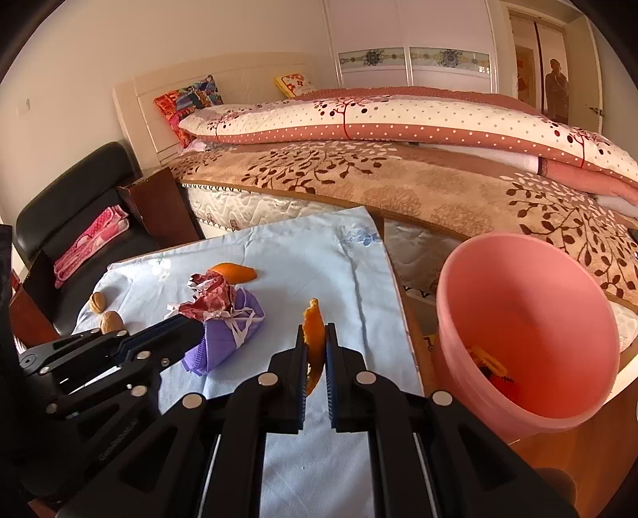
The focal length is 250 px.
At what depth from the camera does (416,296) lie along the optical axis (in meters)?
0.47

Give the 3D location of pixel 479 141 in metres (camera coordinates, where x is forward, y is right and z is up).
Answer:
(0.396, 0.355, 0.283)

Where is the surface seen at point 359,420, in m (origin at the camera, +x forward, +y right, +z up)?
(0.067, 0.013, -0.047)

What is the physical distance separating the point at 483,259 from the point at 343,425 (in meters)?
0.25

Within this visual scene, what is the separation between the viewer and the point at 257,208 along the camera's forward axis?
628 millimetres

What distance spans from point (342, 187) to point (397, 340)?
321 millimetres

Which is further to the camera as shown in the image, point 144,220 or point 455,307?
point 144,220

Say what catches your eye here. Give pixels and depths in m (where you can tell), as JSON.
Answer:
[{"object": "purple folded mask", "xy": [235, 326], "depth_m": 0.212}, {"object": "pink bucket", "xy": [530, 318]}, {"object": "wooden counter", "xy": [566, 458]}, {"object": "orange peel", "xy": [313, 339], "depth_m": 0.107}]

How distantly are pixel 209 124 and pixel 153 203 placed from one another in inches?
18.25

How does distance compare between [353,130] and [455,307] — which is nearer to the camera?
[455,307]

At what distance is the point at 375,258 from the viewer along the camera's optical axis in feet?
0.87

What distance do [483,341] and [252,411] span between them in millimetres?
372

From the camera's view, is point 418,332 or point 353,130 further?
point 353,130

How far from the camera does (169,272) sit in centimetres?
32.0

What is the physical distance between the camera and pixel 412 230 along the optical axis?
39.6 cm

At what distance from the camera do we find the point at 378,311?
21.6 centimetres

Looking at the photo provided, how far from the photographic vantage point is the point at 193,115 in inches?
37.94

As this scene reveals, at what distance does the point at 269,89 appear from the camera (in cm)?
148.5
